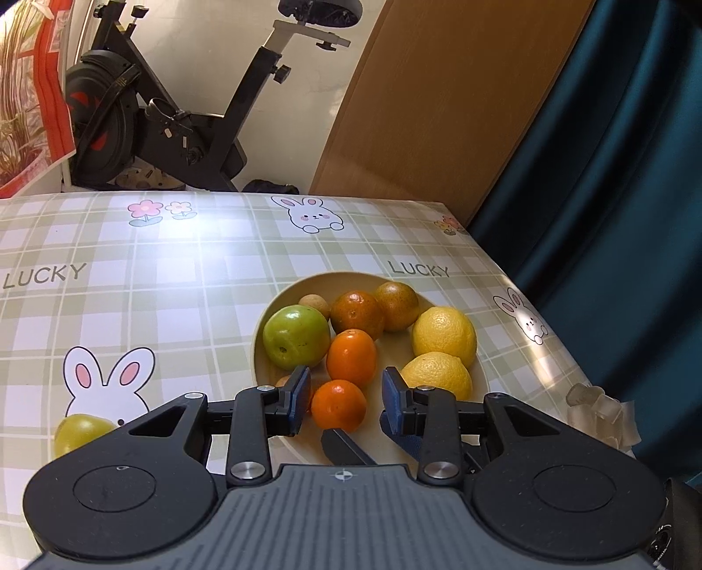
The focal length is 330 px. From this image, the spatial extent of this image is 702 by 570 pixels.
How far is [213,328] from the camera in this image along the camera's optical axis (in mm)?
241

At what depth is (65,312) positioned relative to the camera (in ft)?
0.63

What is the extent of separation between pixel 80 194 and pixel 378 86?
18.40 inches

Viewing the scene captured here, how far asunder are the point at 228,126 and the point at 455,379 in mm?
909

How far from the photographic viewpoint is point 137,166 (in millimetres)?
988

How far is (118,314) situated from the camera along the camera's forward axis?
213mm

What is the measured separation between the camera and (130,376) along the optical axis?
0.612 feet

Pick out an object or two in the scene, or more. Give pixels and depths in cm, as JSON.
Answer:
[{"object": "table", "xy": [176, 285], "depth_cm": 25.5}, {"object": "plate", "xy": [395, 352], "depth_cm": 28.1}]

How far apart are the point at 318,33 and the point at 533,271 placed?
0.74 meters

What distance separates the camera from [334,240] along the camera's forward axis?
0.38 m

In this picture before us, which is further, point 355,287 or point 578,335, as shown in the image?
point 578,335

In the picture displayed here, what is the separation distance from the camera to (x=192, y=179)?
0.93 m

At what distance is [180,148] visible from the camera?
861 mm

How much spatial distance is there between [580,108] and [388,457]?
60.6 centimetres

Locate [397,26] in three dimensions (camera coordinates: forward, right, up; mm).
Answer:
(383, 82, 422)

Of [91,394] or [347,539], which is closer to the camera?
[347,539]

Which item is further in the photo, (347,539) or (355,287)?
(355,287)

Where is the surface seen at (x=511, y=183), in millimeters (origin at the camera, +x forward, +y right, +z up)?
(531, 311, 209)
